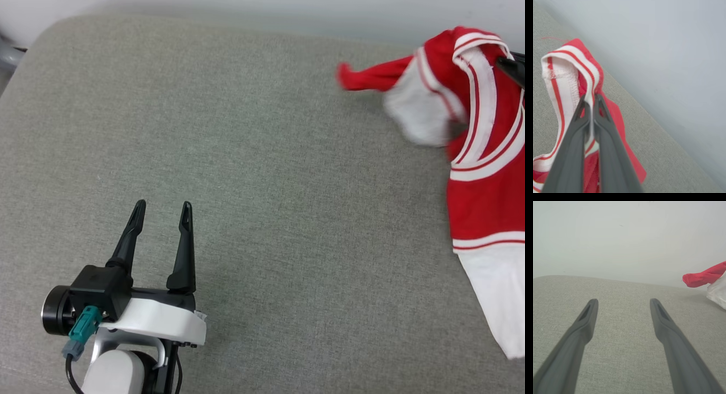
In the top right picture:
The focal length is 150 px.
The distance from the camera to point column 672, row 1 is thirty-three centimetres.
Taking point column 691, row 112 as the reference, point column 626, row 84 is farther away by nine centimetres.
The range from the camera to point column 709, row 13 is thirty-one centimetres.
The image puts point column 645, row 48 at a depth of forty-three centimetres.
In camera coordinates, point column 702, row 137 has a depth of forty-eight centimetres.
Point column 580, row 6 is at a depth of forty-eight centimetres.
